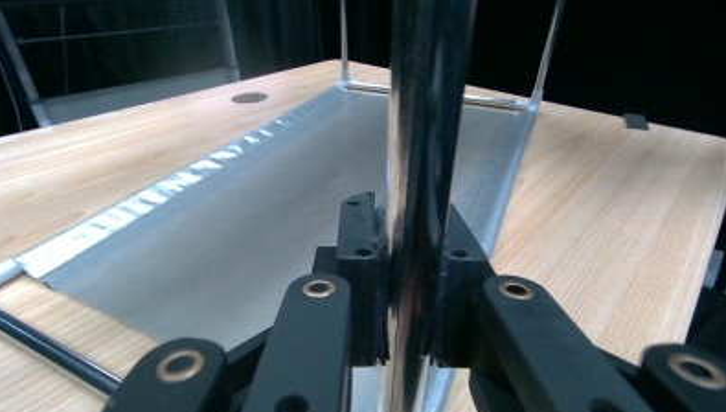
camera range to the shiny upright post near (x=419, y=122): 62 millimetres
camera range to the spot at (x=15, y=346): 199 millimetres
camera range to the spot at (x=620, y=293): 233 millimetres
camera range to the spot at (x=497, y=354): 69 millimetres
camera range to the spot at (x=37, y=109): 1306 millimetres
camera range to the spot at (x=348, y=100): 544 millimetres
